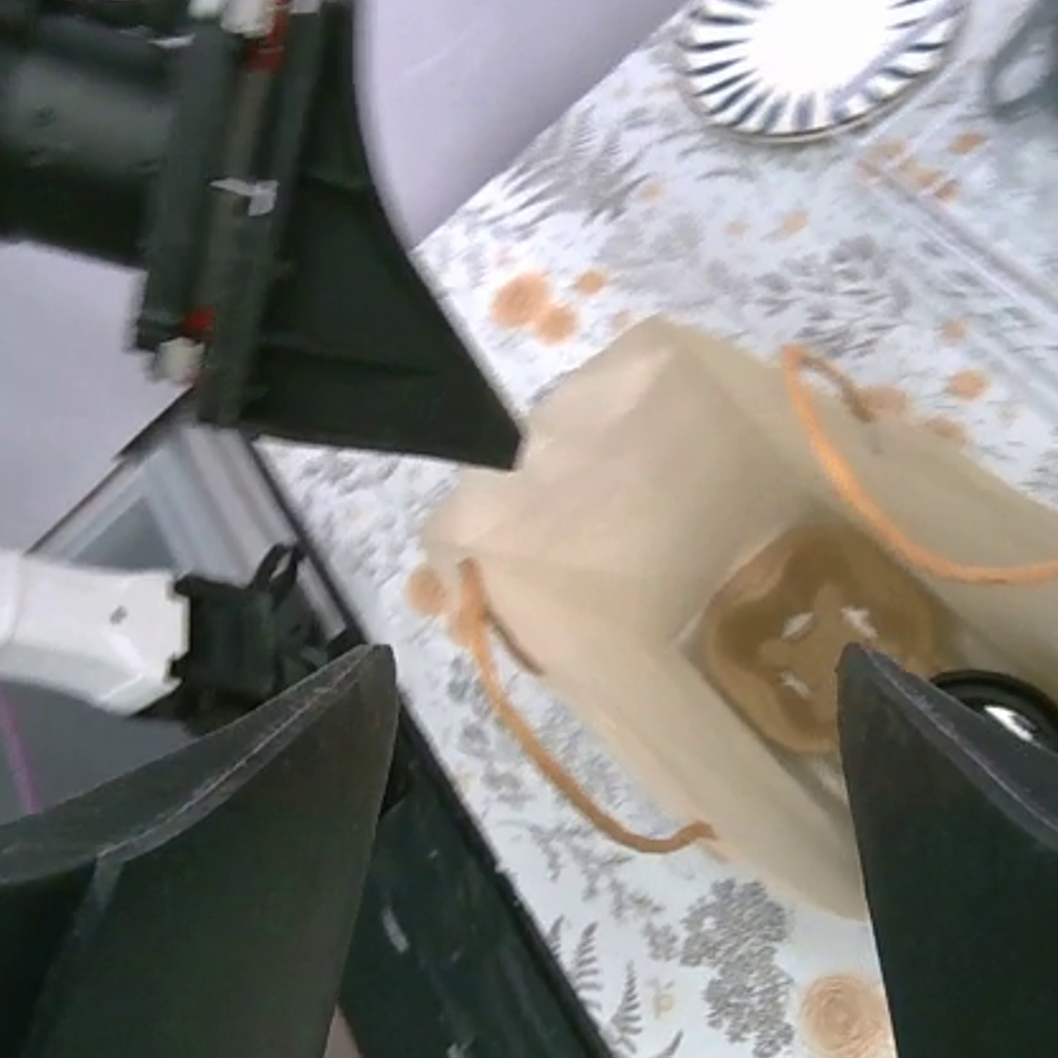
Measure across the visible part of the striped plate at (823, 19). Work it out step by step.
Actual size ≈ 20.6 cm
Opposite edges: (678, 31), (957, 31)
Size in the image = 957 − 678 = 279 px
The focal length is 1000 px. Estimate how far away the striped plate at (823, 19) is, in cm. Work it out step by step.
Depth = focal length × actual size ÷ size in the image = 1000 × 20.6 ÷ 279 = 73.8 cm
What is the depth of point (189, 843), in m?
0.081
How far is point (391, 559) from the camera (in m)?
0.687
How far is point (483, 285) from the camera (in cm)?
74.8
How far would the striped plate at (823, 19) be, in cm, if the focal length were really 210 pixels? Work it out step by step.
Depth = focal length × actual size ÷ size in the image = 210 × 20.6 ÷ 279 = 15.5 cm
